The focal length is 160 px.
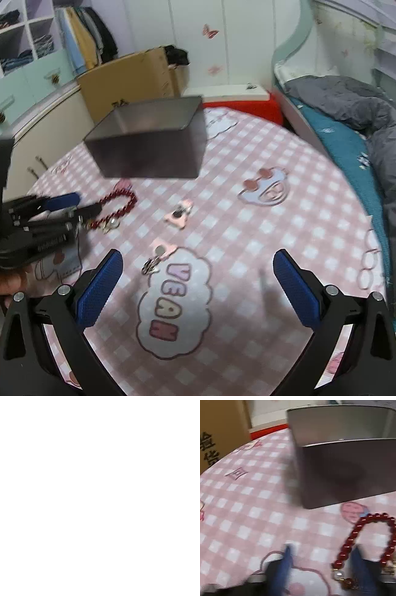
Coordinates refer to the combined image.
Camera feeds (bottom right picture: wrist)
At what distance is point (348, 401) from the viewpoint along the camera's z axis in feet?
3.597

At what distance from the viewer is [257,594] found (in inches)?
2.65

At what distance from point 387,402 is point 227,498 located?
4.497 ft

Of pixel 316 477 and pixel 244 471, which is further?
pixel 244 471

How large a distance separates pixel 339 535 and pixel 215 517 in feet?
0.425

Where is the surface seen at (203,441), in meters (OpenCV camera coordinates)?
(-0.508, -0.300, 0.707)

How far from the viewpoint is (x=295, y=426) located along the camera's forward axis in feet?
0.579

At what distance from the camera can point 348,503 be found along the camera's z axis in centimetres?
15.0

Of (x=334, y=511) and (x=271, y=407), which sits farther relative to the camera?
(x=271, y=407)

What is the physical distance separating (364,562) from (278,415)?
1408 millimetres

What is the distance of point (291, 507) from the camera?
15.5cm

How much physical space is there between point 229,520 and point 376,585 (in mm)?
142

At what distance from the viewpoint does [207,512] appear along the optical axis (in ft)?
0.539

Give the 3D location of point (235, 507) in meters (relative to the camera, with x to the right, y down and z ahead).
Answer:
(-0.068, 0.009, 0.164)

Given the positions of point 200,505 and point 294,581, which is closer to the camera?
point 294,581

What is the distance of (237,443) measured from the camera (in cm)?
80.4

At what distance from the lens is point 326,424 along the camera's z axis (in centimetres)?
18.1
